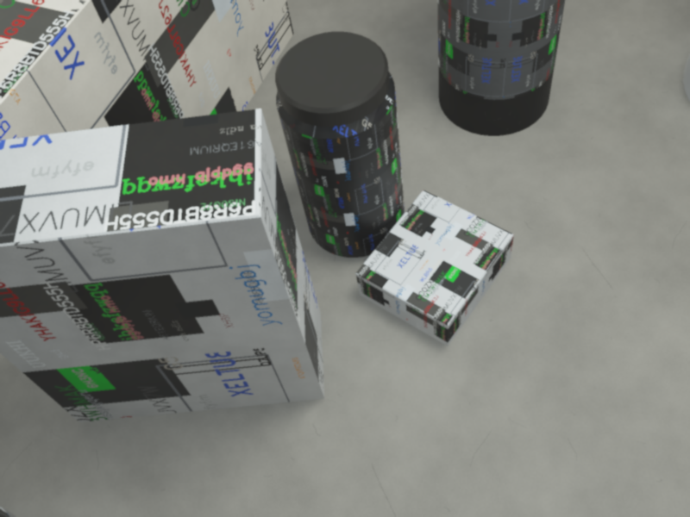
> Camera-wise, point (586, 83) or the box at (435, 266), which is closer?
box at (435, 266)
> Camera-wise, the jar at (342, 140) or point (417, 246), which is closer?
jar at (342, 140)
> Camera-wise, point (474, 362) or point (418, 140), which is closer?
point (474, 362)
